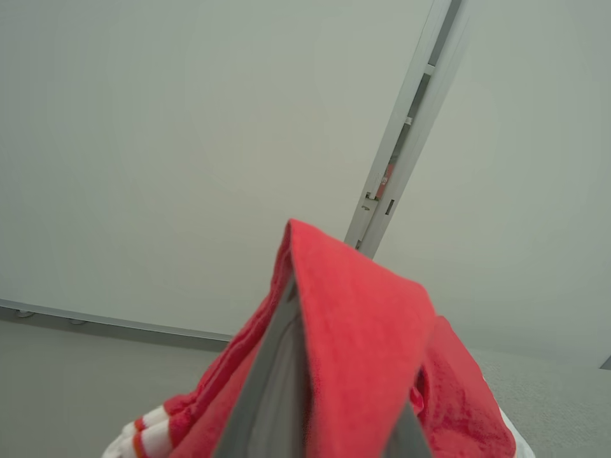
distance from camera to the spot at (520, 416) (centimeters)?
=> roughly 37.9 centimeters
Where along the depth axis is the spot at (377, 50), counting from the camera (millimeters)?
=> roughly 539 millimeters
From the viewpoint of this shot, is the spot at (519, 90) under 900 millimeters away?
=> yep
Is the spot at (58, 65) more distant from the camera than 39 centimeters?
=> yep
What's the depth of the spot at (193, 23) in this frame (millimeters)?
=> roughly 492 millimeters
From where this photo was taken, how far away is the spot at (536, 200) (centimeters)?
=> roughly 69.3 centimeters
